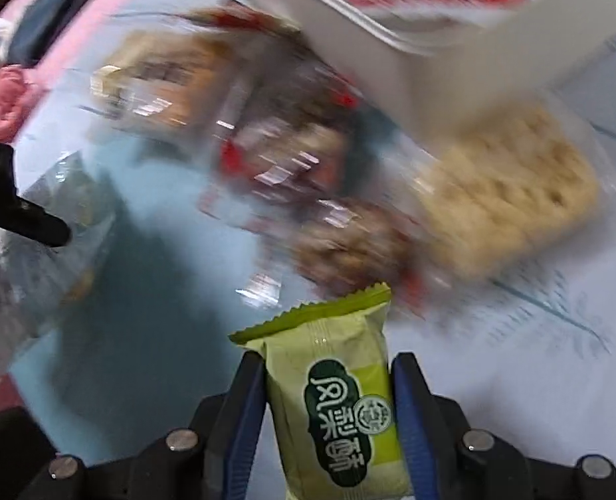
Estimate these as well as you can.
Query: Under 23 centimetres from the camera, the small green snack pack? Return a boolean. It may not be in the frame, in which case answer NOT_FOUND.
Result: true
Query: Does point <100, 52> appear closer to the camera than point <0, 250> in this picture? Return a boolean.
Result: false
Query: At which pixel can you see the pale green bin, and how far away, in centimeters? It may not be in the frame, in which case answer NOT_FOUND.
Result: NOT_FOUND
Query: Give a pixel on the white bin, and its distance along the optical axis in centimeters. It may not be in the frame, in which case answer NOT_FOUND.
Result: <526, 19>, 12.4 centimetres
